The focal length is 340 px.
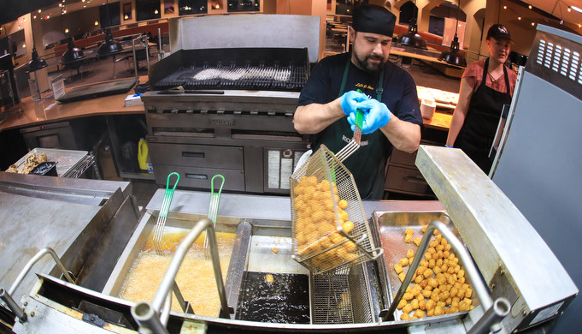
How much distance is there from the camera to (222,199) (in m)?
2.02

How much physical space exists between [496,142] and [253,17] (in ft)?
11.5

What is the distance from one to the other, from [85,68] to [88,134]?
80 centimetres

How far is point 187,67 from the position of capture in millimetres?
4490

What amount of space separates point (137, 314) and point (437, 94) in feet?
14.2

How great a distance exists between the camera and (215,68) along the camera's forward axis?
4.38 metres

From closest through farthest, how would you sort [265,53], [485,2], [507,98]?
1. [507,98]
2. [485,2]
3. [265,53]

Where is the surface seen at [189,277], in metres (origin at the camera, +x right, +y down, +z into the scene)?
(-0.52, 0.56, 1.72)

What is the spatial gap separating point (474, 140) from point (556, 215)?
200 cm

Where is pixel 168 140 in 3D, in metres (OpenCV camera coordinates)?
(-1.41, -0.30, 3.96)

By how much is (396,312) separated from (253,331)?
30.6 inches

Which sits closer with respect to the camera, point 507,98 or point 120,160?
point 507,98

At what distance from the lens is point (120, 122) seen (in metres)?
4.22

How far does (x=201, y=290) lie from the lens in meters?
1.67

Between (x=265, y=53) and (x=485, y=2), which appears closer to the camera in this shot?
(x=485, y=2)

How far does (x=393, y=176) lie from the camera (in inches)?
156

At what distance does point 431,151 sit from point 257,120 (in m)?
2.54

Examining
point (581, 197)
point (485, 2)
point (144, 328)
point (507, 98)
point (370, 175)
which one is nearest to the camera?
point (144, 328)

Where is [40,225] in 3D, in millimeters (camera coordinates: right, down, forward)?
(-1289, 302, 1752)

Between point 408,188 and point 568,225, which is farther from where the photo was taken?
point 408,188

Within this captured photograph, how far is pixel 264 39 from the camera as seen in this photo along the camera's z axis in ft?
14.4

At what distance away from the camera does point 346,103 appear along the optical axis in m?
1.81

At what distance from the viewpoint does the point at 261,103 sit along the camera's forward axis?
11.9ft
